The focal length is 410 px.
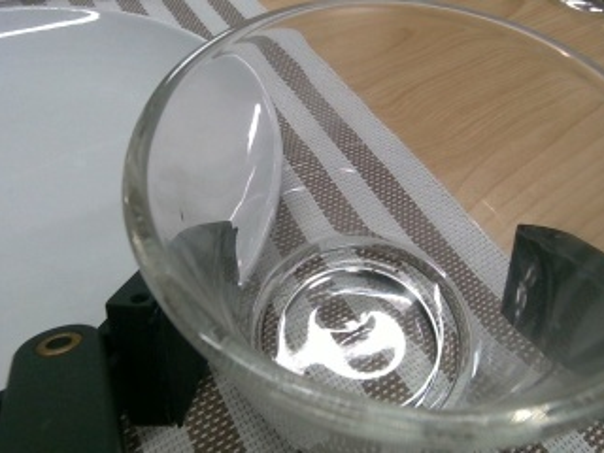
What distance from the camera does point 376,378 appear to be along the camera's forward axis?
0.117 meters

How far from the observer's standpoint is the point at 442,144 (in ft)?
0.567

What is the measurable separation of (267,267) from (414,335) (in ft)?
0.172

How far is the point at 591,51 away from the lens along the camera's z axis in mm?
215

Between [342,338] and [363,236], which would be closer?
[342,338]

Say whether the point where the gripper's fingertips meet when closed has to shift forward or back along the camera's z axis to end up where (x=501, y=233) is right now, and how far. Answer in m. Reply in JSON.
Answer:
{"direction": "forward", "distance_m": 0.034}

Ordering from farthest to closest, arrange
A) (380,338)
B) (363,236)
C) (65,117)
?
(65,117), (363,236), (380,338)

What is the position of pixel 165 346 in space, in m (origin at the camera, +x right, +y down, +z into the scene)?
(-0.023, 0.020, 0.070)

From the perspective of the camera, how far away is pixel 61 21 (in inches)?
7.74

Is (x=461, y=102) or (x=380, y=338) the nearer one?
(x=380, y=338)

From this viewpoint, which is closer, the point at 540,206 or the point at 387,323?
the point at 387,323

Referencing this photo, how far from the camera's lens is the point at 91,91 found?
0.609 ft

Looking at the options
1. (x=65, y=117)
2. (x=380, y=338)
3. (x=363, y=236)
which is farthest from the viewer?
(x=65, y=117)

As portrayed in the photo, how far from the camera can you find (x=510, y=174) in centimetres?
16.3

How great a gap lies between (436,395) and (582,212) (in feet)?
0.317

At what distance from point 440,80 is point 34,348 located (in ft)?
0.642

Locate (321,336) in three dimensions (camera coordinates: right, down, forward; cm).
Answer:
(0.6, 3.4, 12.5)

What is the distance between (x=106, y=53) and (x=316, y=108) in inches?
3.87

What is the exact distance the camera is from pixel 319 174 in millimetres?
163

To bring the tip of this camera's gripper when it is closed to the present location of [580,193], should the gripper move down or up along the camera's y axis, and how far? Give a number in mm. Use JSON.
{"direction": "up", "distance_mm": 21}

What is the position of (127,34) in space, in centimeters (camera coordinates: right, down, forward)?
(-7.9, -8.8, 19.4)

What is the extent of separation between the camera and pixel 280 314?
0.425 feet

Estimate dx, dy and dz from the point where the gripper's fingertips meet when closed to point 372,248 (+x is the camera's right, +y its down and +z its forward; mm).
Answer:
(6, 0, 31)

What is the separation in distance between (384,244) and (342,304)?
28mm

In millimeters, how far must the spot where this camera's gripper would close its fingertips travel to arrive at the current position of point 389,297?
27

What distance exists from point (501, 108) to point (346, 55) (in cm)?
8.2

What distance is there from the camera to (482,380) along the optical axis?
0.333 ft
